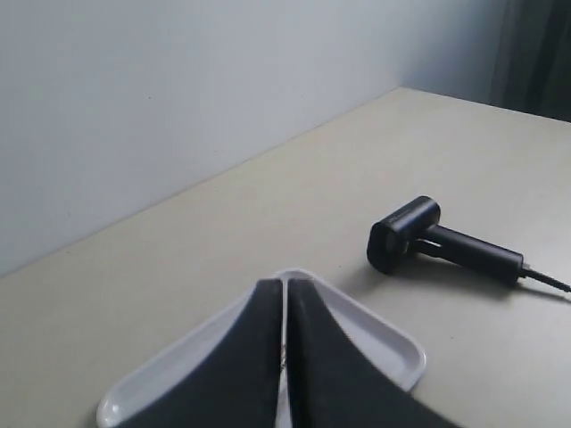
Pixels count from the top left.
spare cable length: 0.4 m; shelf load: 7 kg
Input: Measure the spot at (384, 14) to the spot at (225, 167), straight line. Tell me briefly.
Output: I'd say 479 millimeters.
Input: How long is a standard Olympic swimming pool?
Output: 50 metres
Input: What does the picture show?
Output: A pale tabletop with a white tray and a black handheld device with a cord, partly blocked by a dark gripper at the bottom edge.
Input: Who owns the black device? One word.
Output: Unknown
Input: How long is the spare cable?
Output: 0.4 m
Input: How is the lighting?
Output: Soft and fairly even
